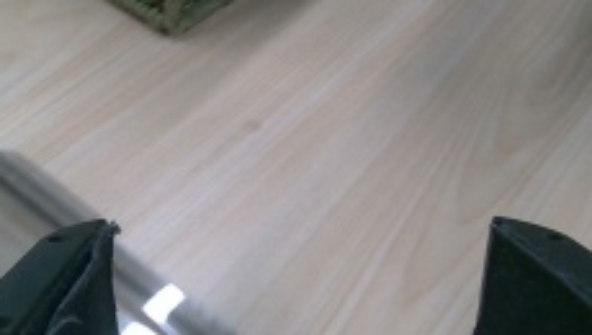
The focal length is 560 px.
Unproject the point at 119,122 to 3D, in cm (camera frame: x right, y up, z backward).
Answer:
(-6.3, 1.6, -19.5)

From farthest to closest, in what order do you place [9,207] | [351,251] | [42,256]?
[351,251], [9,207], [42,256]

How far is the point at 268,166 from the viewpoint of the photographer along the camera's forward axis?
0.647 feet

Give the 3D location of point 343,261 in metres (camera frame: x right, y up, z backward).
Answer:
(0.015, -0.030, -0.180)

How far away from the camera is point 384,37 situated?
259mm

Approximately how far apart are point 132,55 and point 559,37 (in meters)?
0.206

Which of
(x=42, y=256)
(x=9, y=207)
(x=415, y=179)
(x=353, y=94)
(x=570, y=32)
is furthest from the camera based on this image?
(x=570, y=32)

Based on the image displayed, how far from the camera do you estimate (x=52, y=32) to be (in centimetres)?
21.6

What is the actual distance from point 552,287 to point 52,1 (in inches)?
8.50

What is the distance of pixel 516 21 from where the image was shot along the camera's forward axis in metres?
0.291

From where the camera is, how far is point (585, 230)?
213mm

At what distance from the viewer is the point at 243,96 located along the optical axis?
216 millimetres

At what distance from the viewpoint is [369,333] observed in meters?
0.166

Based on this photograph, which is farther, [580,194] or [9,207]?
[580,194]

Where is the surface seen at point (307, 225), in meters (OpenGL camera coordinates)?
(0.003, -0.019, -0.185)

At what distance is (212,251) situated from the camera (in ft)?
0.560

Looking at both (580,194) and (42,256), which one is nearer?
(42,256)

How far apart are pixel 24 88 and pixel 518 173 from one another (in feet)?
0.614

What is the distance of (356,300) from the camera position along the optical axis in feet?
0.563

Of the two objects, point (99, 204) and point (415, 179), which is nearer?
point (99, 204)

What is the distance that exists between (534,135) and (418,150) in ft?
0.182

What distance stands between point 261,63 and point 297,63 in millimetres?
15
